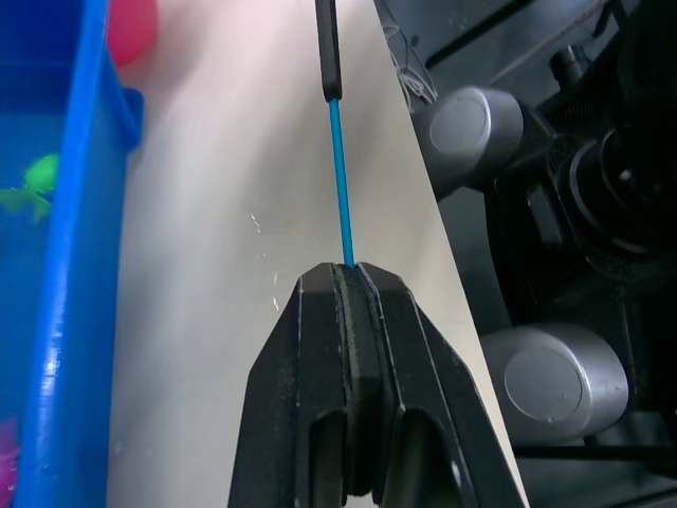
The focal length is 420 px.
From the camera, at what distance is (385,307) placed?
2.73 inches

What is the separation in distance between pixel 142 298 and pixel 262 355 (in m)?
0.190

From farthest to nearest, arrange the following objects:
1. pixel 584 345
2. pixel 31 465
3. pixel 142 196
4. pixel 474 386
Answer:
pixel 584 345 → pixel 142 196 → pixel 31 465 → pixel 474 386

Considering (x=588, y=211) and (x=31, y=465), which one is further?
(x=588, y=211)

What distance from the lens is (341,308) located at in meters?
0.070

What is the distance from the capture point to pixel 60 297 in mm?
130

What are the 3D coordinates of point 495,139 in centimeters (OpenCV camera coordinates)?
(14.2, -10.1, 36.7)

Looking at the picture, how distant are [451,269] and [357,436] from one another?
8.49 inches

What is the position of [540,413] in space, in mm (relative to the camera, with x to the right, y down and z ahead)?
(165, 130, 333)

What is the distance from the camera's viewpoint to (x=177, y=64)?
0.294 metres

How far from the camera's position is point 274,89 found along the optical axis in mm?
299

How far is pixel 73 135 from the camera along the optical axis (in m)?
0.151

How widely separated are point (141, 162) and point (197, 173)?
3.4 centimetres

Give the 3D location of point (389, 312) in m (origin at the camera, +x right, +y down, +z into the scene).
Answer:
(0.009, 0.010, 0.068)

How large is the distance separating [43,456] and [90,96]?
12.6 cm

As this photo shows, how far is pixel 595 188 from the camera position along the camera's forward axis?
29.5 centimetres

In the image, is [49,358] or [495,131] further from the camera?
[495,131]

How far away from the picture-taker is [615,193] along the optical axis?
28.6cm

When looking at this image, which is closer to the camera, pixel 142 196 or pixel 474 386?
pixel 474 386

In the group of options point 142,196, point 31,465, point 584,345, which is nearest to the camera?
point 31,465

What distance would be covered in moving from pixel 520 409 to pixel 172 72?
0.375 m

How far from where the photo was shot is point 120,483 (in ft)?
0.635

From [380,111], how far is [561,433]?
28.9cm
